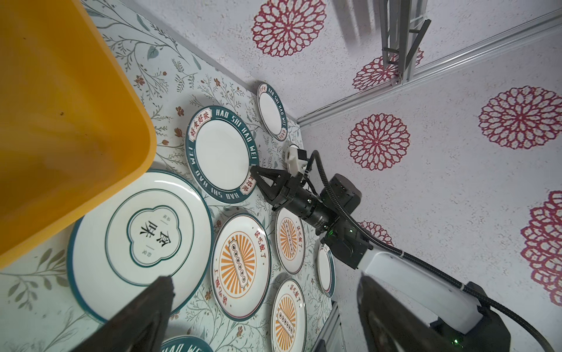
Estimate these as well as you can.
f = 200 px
gap between jaw tips and the yellow plastic bin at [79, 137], in cm?
=> 26.1
Along the approach vector, what's the offset from the TCP to the teal-rimmed plate at [135, 240], in cm?
=> 12.7
Compared with the jaws, is the teal-rimmed plate at [135, 240] on the left or the right?
=> left
